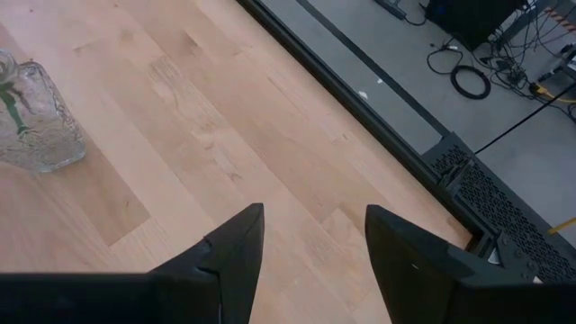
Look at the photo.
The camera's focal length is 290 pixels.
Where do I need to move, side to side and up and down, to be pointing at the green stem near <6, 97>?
22.8 cm to the left / 2.5 cm up.
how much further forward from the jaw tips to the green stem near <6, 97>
13.0 cm.
